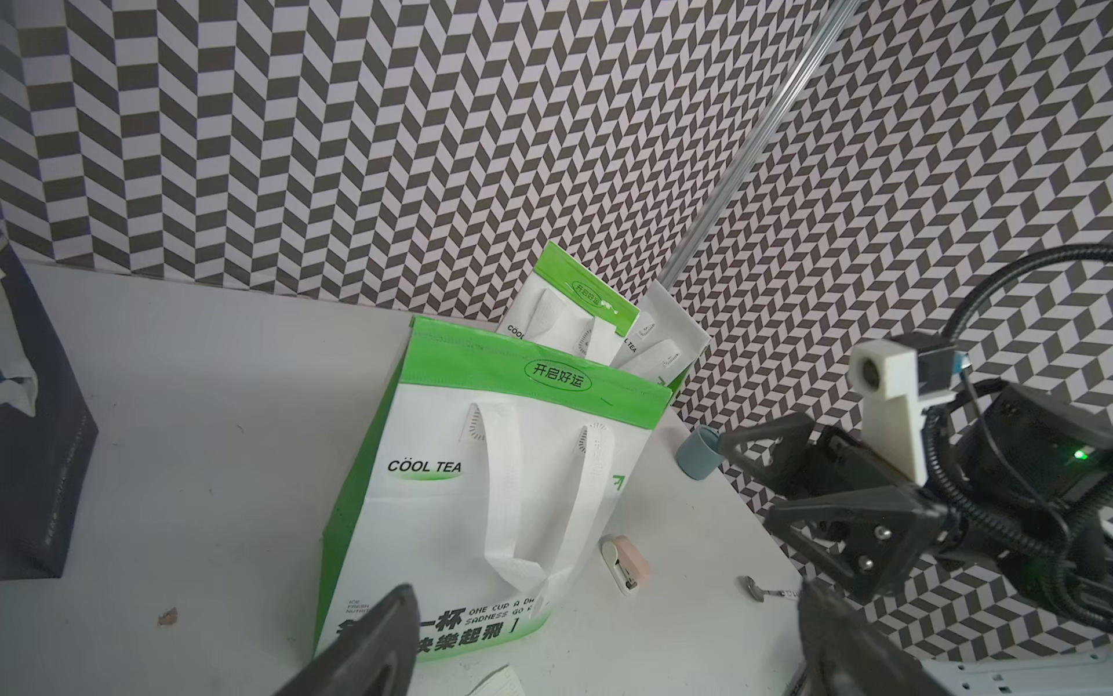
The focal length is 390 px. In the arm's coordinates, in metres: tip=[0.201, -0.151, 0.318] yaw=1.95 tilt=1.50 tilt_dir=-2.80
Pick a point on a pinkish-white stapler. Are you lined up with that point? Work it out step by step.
Pinkish-white stapler: pixel (625, 563)
Where the gripper would land if it went straight down: below the picture
Offset right in the picture ≈ 0.207 m
Offset up in the picture ≈ 0.243 m
Picture right, in the arm's axes = (cos(yaw), sin(yaw)) = (cos(1.95), sin(1.95)) = (-0.370, 0.929)
Picture up, in the arm's axes = (-sin(yaw), cos(yaw)) = (-0.929, -0.370)
Move = offset right × picture right + offset up × picture up = 0.207 × (-0.370, 0.929) + 0.243 × (-0.929, -0.370) = (-0.302, 0.102) m
Goal = tip + move = (0.201, -0.151) + (-0.302, 0.102) = (-0.101, -0.049) m
Length of the move = √((-0.302)² + 0.102²) = 0.319 m
Lined up (within 0.02 m)? 0.319 ≥ 0.02, so no
